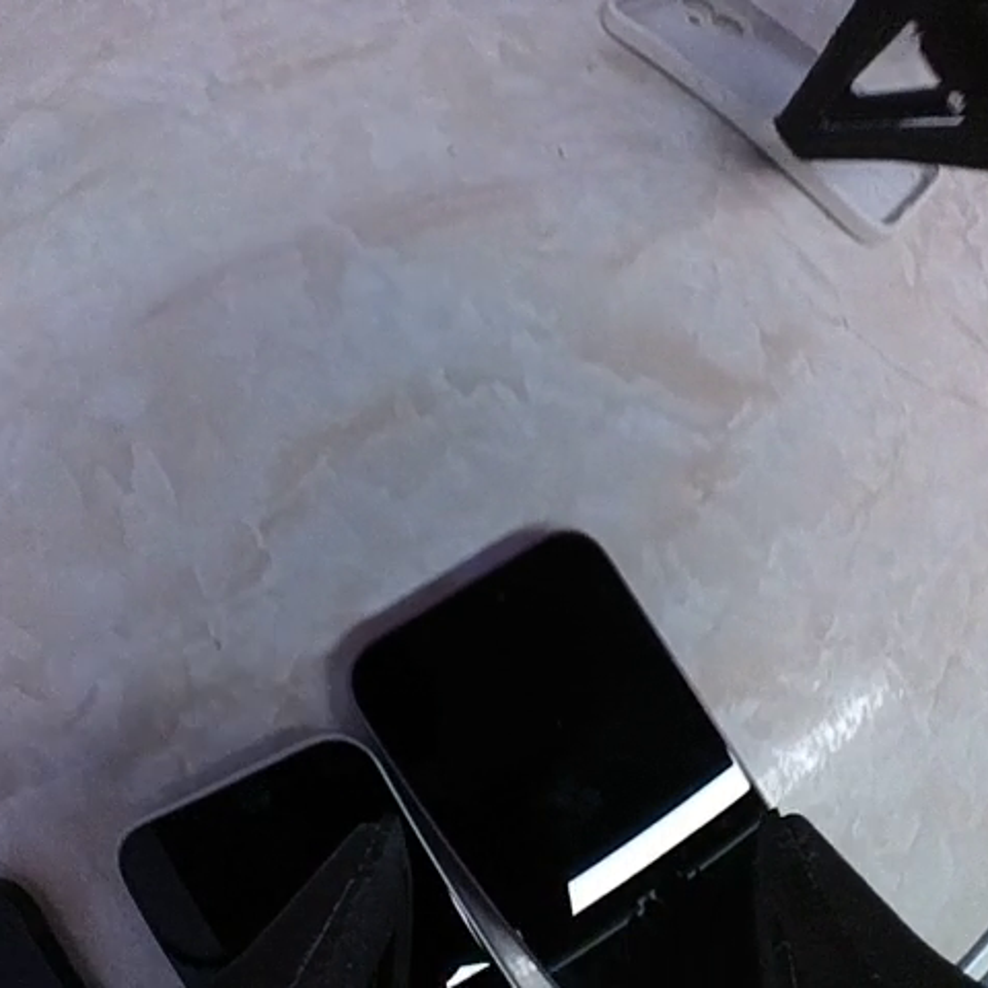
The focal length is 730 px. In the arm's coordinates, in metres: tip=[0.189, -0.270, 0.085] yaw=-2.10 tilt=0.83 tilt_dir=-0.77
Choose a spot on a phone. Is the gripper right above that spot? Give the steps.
Phone: at (532, 709)
Where the gripper would land: (506, 813)
Error right in the picture ≈ 0.006 m
Error up in the picture ≈ 0.025 m
Picture right, in the arm's axes = (cos(yaw), sin(yaw)) = (cos(-2.10), sin(-2.10)) = (-0.505, -0.863)
Picture up, in the arm's axes = (-sin(yaw), cos(yaw)) = (0.863, -0.505)
Move = error right × picture right + error up × picture up = 0.006 × (-0.505, -0.863) + 0.025 × (0.863, -0.505) = (0.019, -0.018) m
Goal = tip + move = (0.189, -0.270) + (0.019, -0.018) = (0.208, -0.288) m
Length of the move = √(0.019² + (-0.018)²) = 0.026 m
Lined up (within 0.02 m)? 0.026 ≥ 0.02, so no
